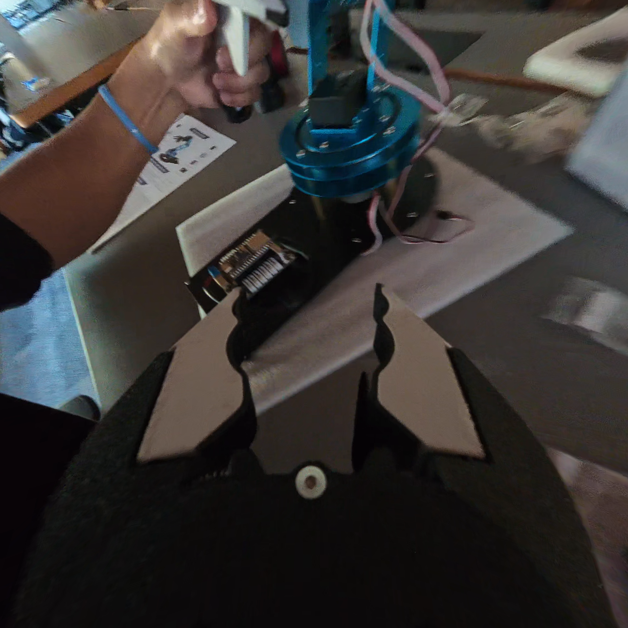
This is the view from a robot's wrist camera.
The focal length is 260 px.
Prompt: What's the depth of the point at 565,277 in this frame in centimeters?
Response: 19.8

Prompt: Roughly how far is the point at 241,303 from the point at 552,384 in the actual scene in centimeters?
Response: 19.9

Prompt: how much further back is the point at 362,67 compared to the point at 552,384
[centimeters]
Response: 27.3

Prompt: depth check: the point at 421,197 vs the point at 431,387, which is farther
Response: point at 421,197

Prompt: Relative to the point at 241,303, how far back does the point at 401,156 sit in centimeters?
Response: 9.0

